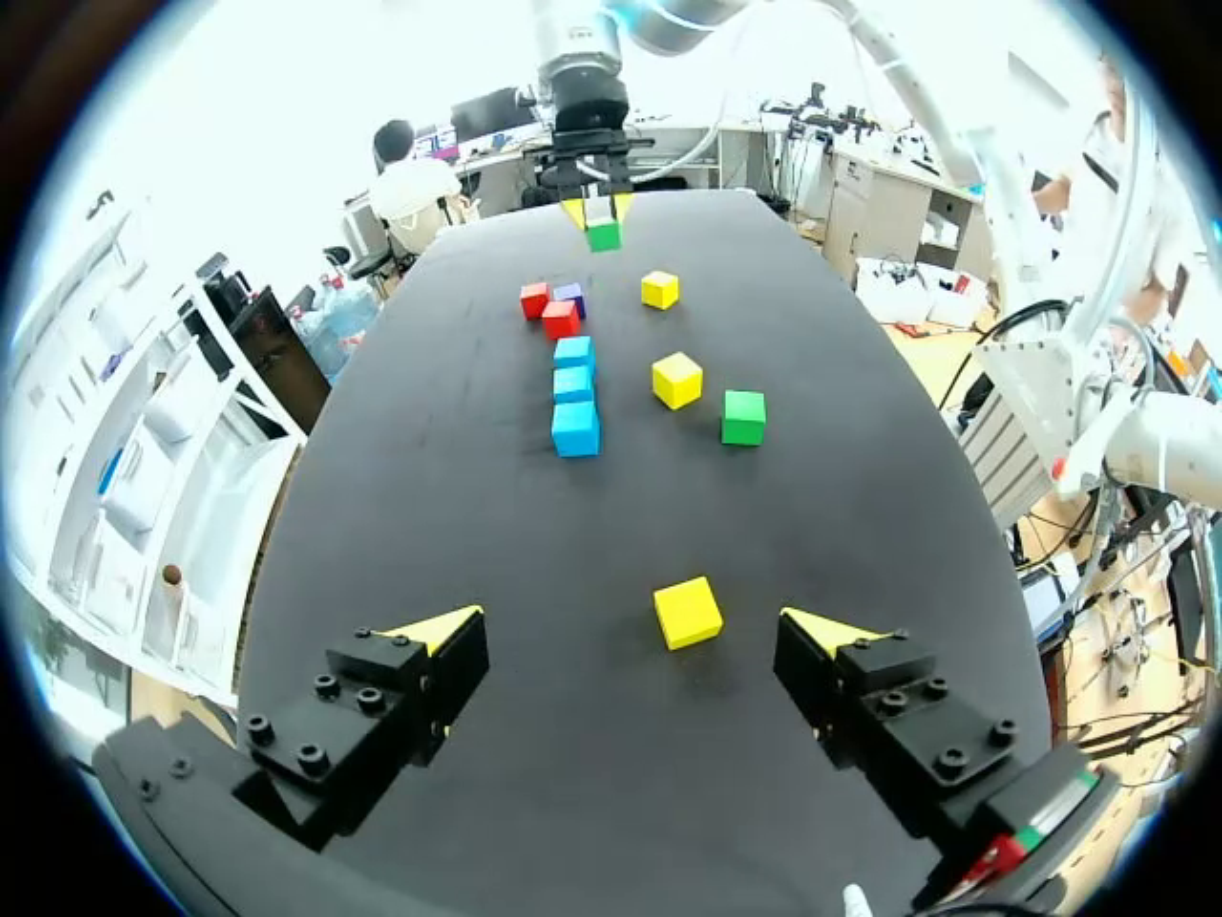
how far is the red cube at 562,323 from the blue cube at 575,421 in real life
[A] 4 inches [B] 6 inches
B
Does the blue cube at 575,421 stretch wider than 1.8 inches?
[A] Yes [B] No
B
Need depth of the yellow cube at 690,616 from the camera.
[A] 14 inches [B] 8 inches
B
